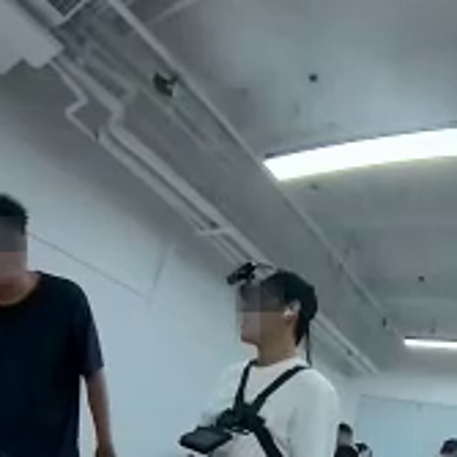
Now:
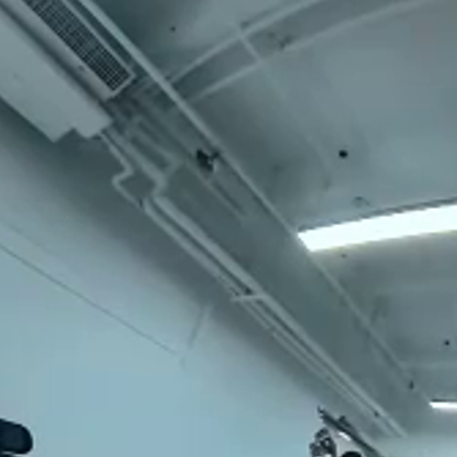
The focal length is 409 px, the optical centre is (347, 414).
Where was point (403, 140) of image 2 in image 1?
[378, 64]
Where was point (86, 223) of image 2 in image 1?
[39, 158]
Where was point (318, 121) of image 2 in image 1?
[287, 43]
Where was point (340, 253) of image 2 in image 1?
[310, 182]
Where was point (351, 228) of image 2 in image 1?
[322, 155]
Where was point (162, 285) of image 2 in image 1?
[123, 222]
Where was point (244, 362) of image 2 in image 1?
[212, 300]
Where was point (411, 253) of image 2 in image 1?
[385, 184]
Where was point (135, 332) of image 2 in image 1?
[96, 272]
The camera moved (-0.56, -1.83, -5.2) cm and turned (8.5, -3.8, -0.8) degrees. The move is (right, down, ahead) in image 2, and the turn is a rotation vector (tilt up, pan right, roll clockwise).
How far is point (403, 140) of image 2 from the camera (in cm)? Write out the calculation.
Same point in image 1: (378, 64)
Lens distortion: too large to triangulate
Estimated depth ≈ 257.0 cm
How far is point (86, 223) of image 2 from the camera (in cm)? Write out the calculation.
Same point in image 1: (39, 158)
Lens distortion: too large to triangulate
Estimated depth ≈ 247.4 cm
